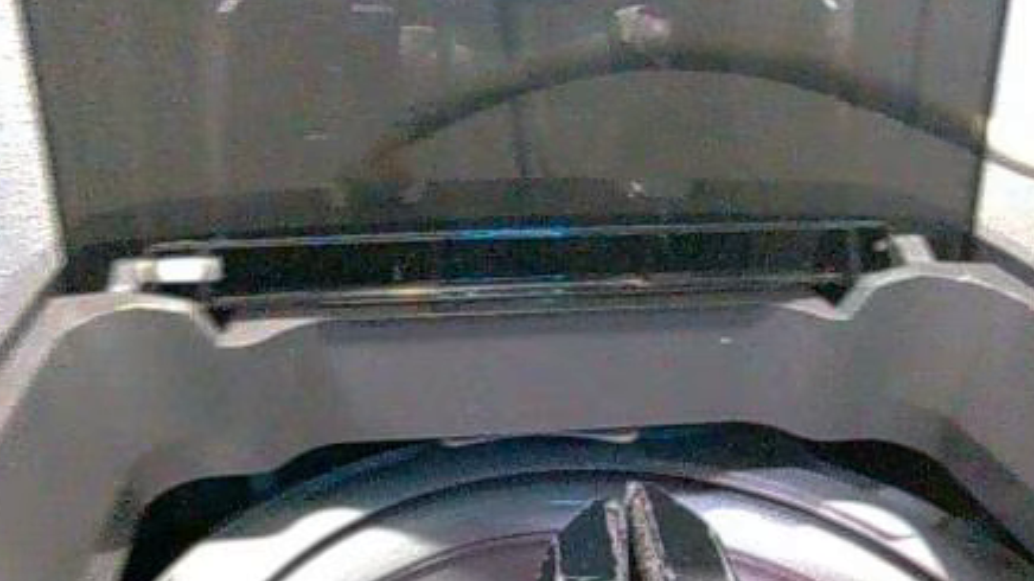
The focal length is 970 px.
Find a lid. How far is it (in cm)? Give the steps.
Position in the image: (295, 32)
Endpoints: (34, 46), (997, 46)
Apparent size = 997 - 34 = 963 px
Physical size ≈ 41.9 cm
Distance = focal length × physical size / apparent size = 970 × 41.9 / 963 = 42.2 cm
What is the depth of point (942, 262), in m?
0.473
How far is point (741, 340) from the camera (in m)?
0.463
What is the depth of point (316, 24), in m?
0.403
